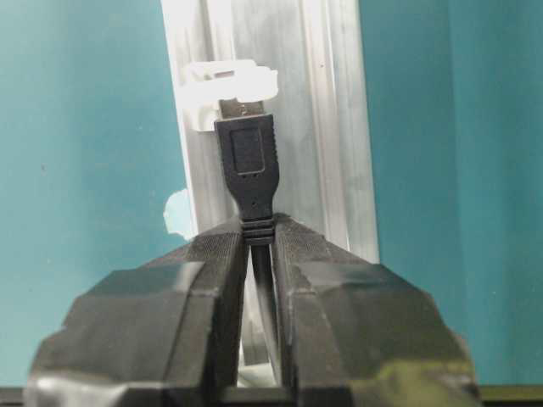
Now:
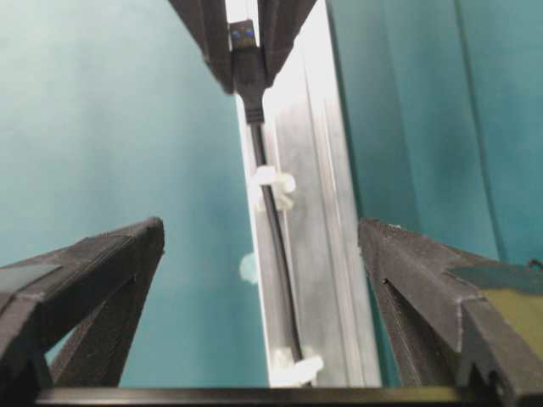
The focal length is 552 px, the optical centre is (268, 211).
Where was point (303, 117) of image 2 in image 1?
out of view
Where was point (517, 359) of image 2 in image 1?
on the gripper
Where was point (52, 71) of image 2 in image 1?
out of view
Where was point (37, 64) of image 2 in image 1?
out of view
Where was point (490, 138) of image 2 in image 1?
out of view
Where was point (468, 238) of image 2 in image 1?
[529, 175]
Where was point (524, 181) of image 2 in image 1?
out of view
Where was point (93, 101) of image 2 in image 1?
out of view
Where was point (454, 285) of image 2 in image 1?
on the gripper
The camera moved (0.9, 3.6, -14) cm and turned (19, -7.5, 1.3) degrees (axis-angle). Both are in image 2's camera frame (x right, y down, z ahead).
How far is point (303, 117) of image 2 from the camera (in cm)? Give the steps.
Same point in image 1: out of view, so can't triangulate
Estimated depth ≈ 33.4 cm
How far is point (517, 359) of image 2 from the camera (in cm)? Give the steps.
Same point in image 1: it moves with the camera, so can't triangulate
Estimated depth ≈ 7.2 cm
